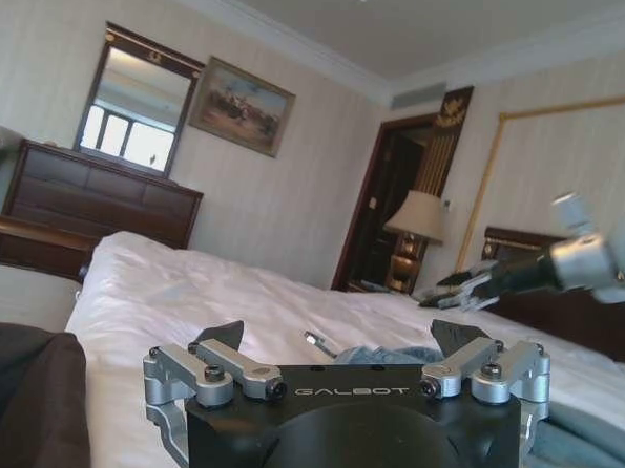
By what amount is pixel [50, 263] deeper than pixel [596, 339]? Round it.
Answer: about 3 ft
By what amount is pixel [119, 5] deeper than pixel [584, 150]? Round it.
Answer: about 3 ft
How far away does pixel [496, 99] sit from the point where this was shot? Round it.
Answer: about 10 ft
